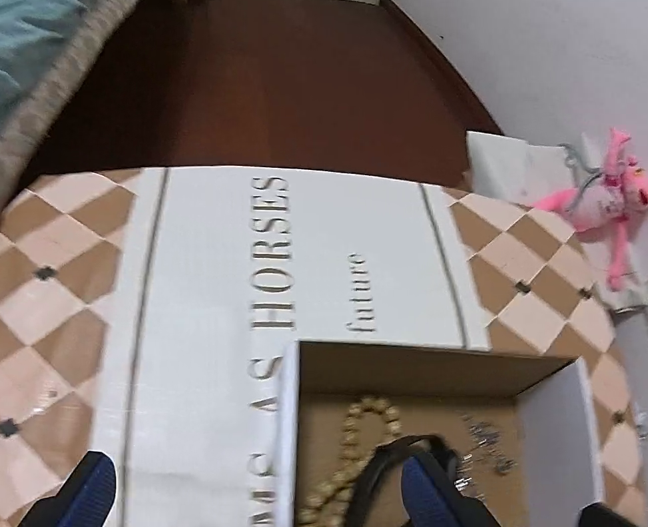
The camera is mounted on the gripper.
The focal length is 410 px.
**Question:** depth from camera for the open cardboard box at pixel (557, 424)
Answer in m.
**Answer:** 0.21

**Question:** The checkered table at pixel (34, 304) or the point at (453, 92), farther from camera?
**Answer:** point at (453, 92)

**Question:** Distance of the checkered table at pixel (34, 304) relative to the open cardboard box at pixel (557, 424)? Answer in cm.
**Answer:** 36

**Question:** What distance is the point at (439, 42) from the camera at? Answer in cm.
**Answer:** 153

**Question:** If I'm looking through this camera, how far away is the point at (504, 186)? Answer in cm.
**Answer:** 82

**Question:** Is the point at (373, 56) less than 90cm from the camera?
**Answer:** no

